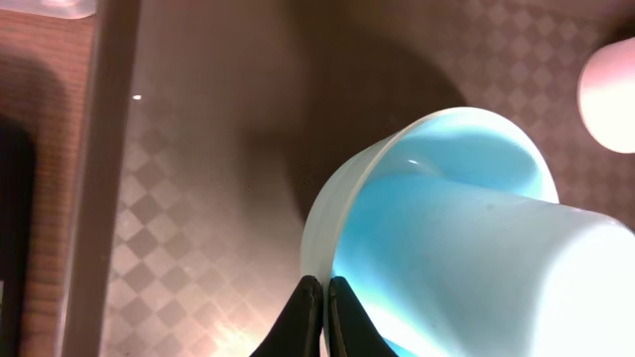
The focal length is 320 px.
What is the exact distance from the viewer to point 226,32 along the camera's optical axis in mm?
173

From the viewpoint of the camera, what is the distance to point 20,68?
0.511 ft

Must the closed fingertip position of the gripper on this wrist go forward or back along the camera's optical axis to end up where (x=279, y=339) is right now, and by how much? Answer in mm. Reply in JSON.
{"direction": "back", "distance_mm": 36}

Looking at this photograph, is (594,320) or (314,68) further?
(314,68)

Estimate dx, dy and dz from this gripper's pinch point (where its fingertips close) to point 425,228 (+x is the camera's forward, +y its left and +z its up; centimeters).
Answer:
(2.6, -4.0, 1.5)

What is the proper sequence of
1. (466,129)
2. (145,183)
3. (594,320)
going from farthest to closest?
(145,183), (466,129), (594,320)

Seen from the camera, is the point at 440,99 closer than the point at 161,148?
No

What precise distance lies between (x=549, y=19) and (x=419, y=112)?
11.4cm

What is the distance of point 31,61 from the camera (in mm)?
156

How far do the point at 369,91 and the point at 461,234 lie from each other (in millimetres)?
106

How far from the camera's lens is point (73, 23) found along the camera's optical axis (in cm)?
15.9

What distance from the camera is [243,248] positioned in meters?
0.173

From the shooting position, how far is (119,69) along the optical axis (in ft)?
0.527

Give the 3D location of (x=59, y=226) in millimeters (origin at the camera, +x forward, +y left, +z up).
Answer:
(157, 128, -23)

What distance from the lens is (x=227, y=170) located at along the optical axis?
0.564 ft

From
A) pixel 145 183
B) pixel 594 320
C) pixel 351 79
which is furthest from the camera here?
pixel 351 79

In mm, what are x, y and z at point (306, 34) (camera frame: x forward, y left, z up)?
(181, 8, 82)

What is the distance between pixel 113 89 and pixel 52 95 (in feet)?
0.098

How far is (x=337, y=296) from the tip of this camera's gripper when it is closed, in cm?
1.9

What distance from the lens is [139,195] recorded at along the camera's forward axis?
164mm

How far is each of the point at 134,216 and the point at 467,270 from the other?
0.154 metres

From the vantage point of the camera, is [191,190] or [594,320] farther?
[191,190]

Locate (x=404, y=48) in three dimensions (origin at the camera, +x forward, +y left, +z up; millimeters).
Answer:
(192, -50, 78)

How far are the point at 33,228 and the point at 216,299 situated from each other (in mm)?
95

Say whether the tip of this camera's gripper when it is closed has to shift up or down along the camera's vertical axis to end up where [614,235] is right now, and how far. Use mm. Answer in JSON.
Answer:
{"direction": "up", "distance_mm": 18}

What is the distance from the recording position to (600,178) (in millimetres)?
215

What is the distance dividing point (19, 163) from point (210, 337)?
12.4 centimetres
